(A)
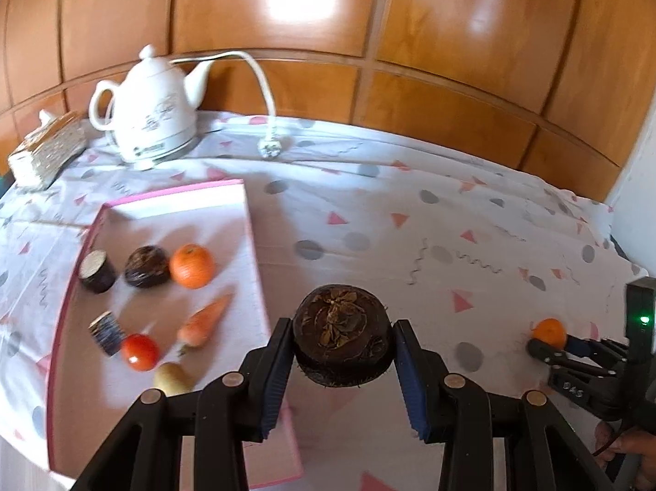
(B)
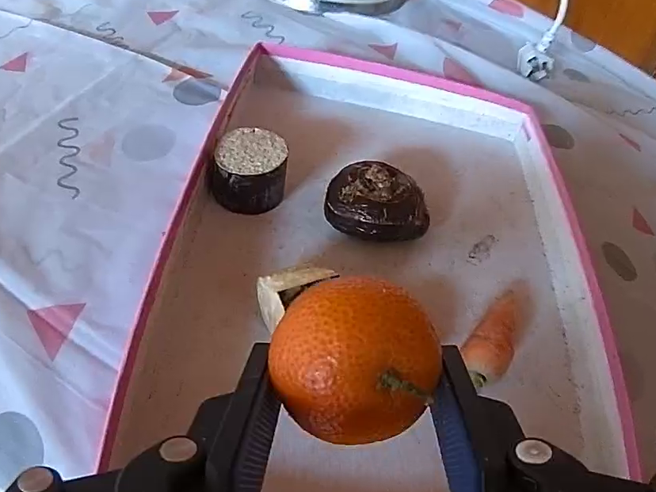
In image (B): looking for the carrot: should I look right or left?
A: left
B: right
B

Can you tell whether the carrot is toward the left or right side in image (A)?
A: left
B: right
A

